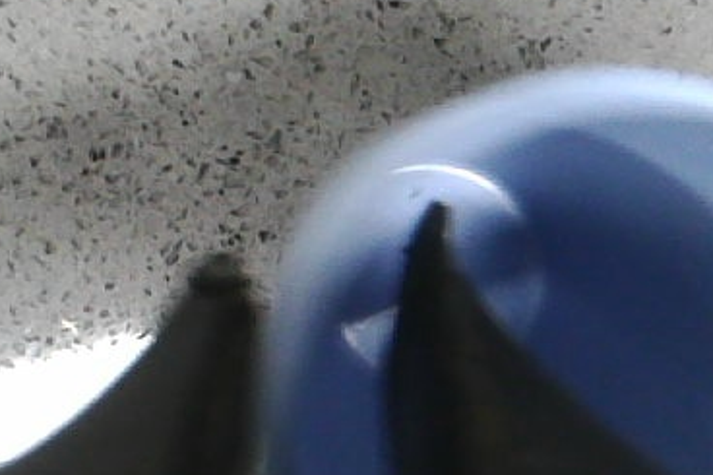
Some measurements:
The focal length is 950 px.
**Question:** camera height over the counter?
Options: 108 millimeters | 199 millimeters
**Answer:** 199 millimeters

